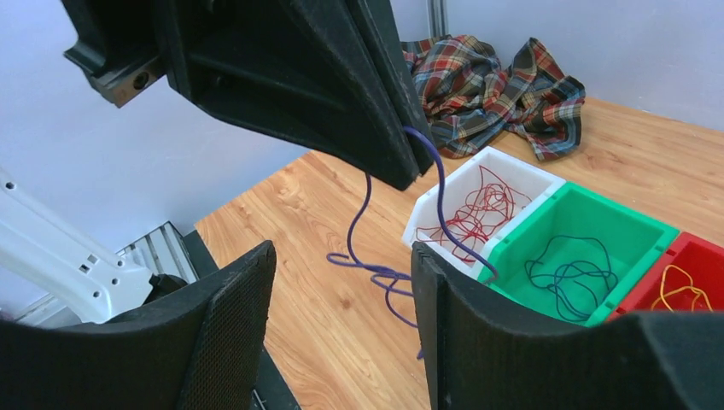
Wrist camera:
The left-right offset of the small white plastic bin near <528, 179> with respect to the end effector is 23.1 centimeters right.
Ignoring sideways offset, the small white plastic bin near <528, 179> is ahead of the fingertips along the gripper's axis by 25.7 centimeters.
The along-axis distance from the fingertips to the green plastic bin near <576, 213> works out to 20.0 centimeters.
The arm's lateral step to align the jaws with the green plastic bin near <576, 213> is 27.3 centimeters right.
